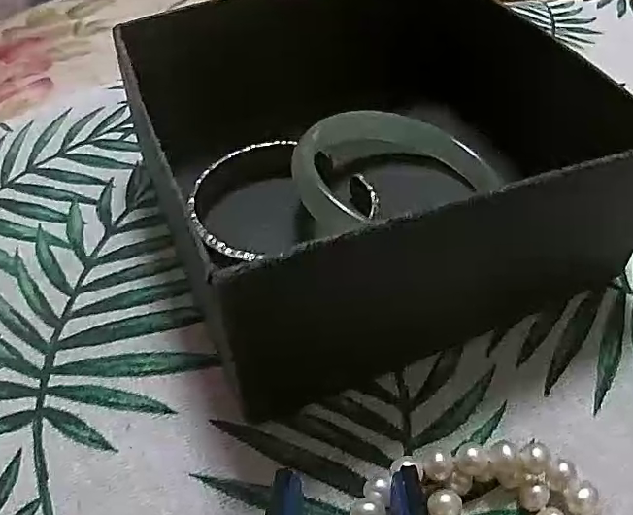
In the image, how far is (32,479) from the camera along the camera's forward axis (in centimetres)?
13.4

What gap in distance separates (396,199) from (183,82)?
8.4 centimetres

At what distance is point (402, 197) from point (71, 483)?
0.445 ft

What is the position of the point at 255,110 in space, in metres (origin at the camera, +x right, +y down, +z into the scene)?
(-0.023, -0.055, 0.217)

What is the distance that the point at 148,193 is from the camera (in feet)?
0.688

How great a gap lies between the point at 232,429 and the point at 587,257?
0.107 meters

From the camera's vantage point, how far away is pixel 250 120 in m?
0.219

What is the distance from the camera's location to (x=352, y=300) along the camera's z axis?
12.3 cm

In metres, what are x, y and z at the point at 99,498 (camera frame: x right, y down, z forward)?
(-0.054, 0.057, 0.131)

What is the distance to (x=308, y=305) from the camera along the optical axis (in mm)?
118

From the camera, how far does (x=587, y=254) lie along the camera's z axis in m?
0.154

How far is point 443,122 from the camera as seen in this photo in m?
0.231

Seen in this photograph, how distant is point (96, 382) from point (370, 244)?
0.294ft

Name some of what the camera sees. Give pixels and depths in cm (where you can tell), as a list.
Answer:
- thin silver bangle [220, 208]
- black open box [449, 281]: 13.4 cm
- green jade bangle [400, 159]

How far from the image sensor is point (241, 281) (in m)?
0.105

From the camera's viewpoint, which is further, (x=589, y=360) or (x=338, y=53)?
(x=338, y=53)

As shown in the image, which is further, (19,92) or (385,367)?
(19,92)

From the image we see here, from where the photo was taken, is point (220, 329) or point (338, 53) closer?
point (220, 329)
